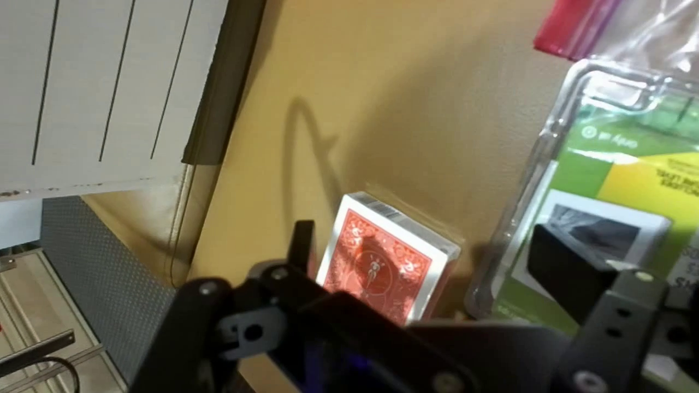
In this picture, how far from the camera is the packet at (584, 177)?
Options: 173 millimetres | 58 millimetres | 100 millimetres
173 millimetres
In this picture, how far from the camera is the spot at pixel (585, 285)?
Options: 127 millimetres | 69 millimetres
127 millimetres
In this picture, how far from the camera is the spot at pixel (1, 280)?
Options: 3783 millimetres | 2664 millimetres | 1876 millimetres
1876 millimetres
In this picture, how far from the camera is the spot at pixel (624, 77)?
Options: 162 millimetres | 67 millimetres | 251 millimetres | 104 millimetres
162 millimetres
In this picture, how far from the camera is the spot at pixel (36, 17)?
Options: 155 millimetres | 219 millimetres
219 millimetres
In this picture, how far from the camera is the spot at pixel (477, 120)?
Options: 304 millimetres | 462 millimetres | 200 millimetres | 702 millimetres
200 millimetres
